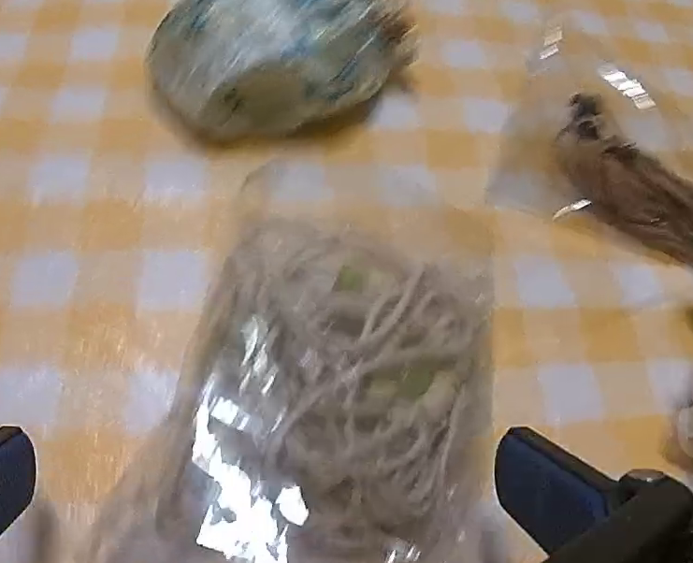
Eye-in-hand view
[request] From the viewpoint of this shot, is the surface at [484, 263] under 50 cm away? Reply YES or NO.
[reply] YES
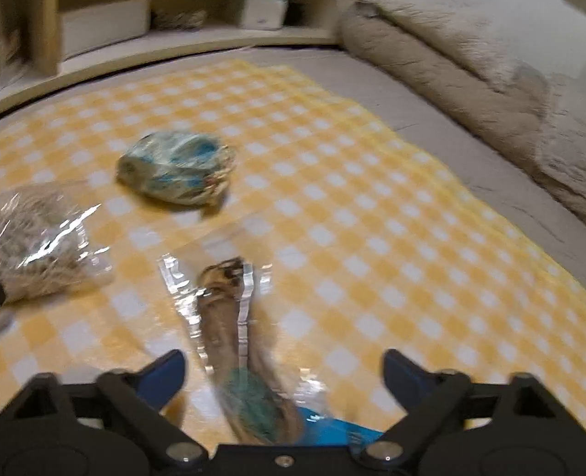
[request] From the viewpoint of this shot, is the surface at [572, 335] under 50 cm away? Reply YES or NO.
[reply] YES
